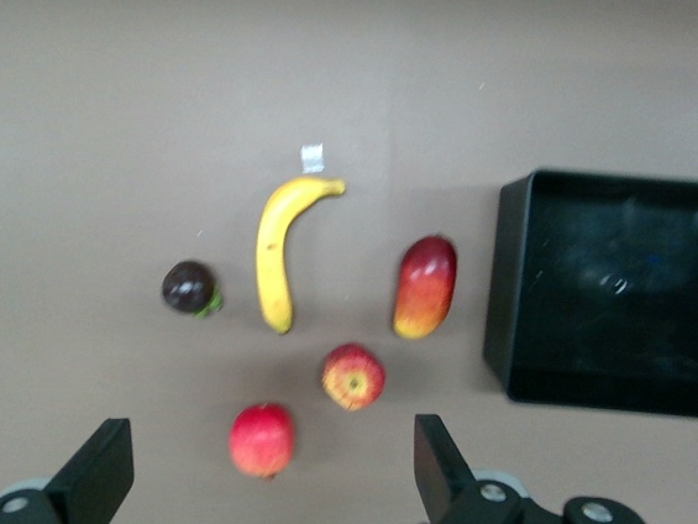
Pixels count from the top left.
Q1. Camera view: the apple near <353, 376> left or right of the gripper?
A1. Right.

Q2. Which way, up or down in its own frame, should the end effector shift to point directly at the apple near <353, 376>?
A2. In the gripper's frame, the vertical direction toward the apple near <353, 376> is down.

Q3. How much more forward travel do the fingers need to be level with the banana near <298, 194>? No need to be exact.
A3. Roughly 39 cm ahead of the tips.

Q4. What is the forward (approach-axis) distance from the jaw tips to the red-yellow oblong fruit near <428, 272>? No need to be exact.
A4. 36 cm in the pointing direction.

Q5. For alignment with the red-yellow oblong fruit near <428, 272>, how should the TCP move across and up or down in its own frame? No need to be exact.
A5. Go 14 cm to the right and 0 cm up.

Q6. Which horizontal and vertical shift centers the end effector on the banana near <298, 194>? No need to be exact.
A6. About 0 cm to the right and 9 cm up.

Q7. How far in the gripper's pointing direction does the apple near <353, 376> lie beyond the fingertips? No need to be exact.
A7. That'd be 36 cm.

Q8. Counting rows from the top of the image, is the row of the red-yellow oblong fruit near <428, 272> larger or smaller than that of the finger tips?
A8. The row number is smaller for the red-yellow oblong fruit near <428, 272>.

